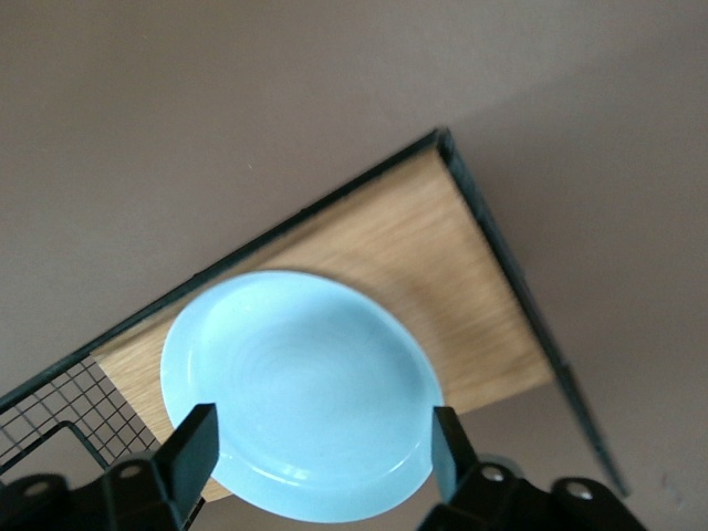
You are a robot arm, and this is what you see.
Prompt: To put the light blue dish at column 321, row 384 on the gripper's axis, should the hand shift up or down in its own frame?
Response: Down.

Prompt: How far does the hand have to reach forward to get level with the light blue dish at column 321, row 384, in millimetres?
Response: 112 mm.

